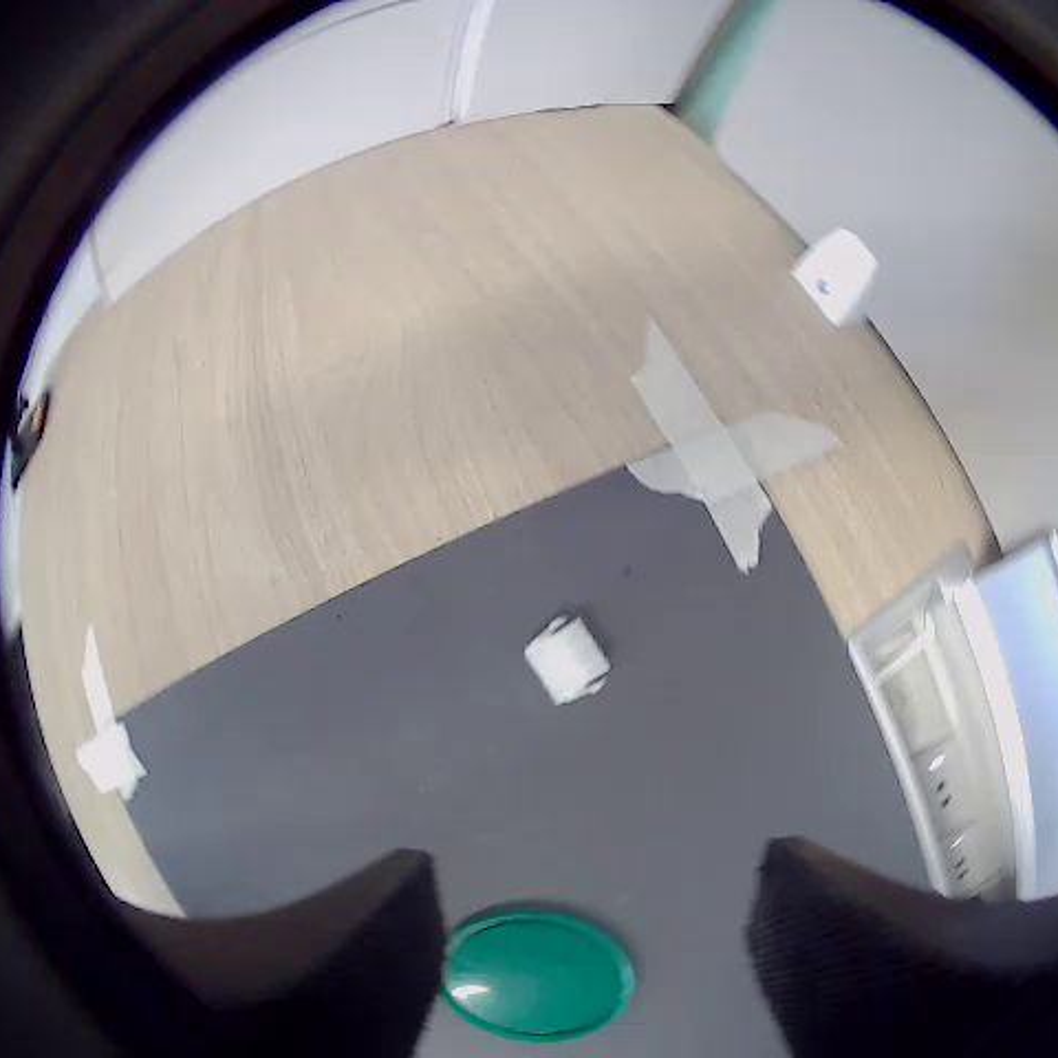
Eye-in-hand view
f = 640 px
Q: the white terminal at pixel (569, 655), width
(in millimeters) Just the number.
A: 27
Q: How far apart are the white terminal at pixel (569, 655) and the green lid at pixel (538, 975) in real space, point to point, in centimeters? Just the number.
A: 15
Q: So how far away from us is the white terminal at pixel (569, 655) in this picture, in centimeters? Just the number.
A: 24
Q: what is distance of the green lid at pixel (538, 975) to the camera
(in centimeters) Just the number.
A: 20
